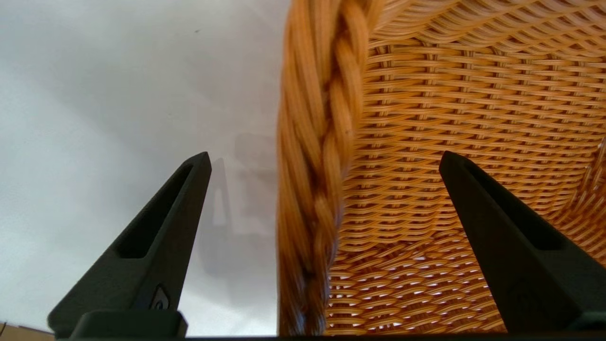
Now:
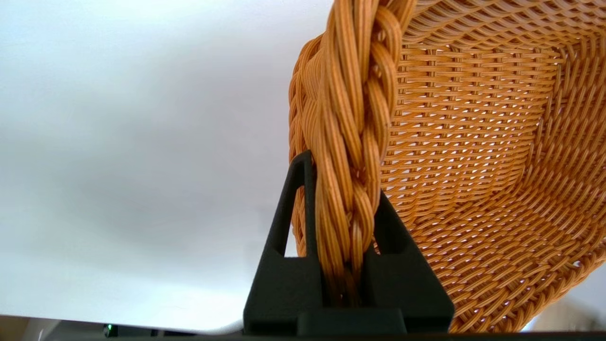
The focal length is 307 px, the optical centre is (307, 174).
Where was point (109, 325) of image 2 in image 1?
out of view
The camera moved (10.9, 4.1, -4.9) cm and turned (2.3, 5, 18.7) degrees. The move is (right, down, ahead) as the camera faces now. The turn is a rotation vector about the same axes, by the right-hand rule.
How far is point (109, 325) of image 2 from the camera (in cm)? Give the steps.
In image 1: out of view, so can't triangulate
Depth by eye ~ 23.5 cm
